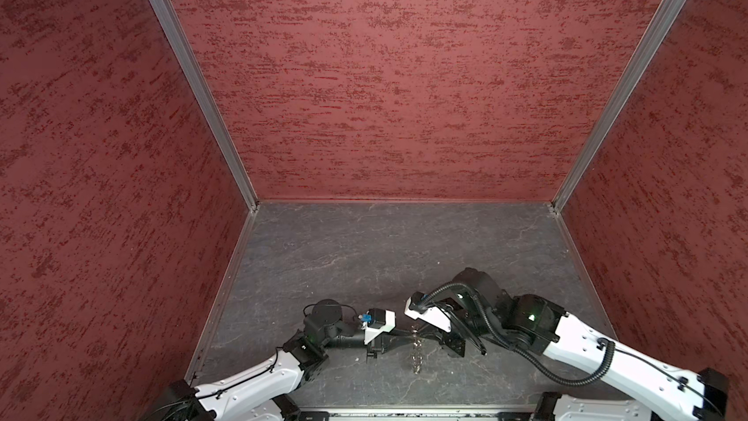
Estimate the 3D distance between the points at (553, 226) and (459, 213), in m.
0.348
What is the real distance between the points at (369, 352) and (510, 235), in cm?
72.9
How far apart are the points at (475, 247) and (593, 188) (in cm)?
44.3
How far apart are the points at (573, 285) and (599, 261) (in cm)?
13.0
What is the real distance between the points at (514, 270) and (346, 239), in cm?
57.7
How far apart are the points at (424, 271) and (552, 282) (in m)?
0.409
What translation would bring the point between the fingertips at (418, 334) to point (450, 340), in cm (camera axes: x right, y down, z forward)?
5.2, -1.7, -9.0
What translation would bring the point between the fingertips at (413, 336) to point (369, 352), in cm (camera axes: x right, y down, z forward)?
-9.1, 1.3, -5.6
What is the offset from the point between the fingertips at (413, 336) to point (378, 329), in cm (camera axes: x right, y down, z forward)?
-7.2, -4.0, -8.1
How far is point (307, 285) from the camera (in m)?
1.005
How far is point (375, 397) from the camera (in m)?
0.801
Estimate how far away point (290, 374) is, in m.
0.569
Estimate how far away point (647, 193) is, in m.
0.851
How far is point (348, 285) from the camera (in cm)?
100.7
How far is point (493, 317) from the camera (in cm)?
52.2
